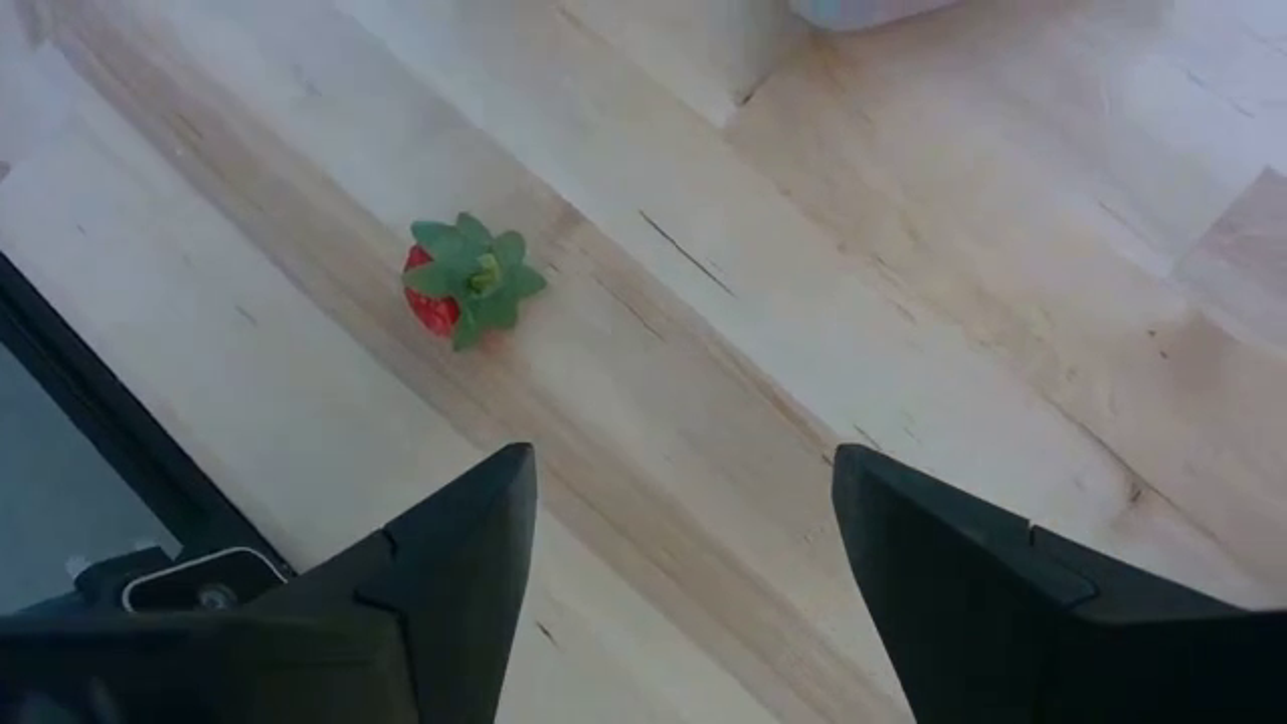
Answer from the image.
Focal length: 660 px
The strawberry at 465,282 — how wide is it in reality in inches? Just the number.
Answer:
1.4
